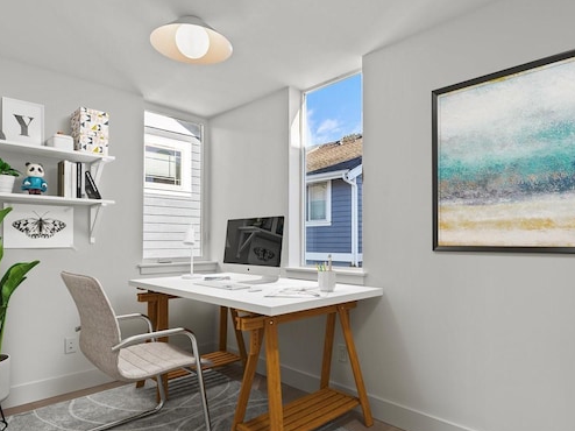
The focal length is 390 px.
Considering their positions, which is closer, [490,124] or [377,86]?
[490,124]

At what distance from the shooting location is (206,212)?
378 centimetres

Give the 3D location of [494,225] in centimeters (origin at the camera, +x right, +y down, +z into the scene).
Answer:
(102, 5, 185)

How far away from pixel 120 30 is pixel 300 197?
1585mm

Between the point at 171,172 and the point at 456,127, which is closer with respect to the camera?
the point at 456,127

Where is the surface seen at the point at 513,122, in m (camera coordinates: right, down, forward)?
(1.08, -0.44, 1.82)

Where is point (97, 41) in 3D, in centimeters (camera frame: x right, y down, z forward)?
(-112, -102, 242)

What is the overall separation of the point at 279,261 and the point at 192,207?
5.14 ft

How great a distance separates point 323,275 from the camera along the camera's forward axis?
6.97 ft

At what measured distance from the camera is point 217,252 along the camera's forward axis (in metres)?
3.69

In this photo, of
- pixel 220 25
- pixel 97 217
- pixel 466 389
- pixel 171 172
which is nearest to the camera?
pixel 466 389

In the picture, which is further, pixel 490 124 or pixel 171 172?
pixel 171 172

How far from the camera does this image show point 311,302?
1876 millimetres

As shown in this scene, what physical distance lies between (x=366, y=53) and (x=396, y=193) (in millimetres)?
929

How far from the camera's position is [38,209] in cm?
271

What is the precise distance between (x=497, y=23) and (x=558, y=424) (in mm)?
1897

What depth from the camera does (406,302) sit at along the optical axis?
7.13 ft

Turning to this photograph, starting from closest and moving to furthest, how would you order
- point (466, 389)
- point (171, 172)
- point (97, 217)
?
point (466, 389), point (97, 217), point (171, 172)

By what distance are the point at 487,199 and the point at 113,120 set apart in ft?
8.93

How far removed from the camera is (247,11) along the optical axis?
82.2 inches

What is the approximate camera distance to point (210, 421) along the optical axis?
2200 mm

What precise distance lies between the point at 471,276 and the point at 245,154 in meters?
2.17

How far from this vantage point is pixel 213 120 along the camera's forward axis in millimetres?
3788
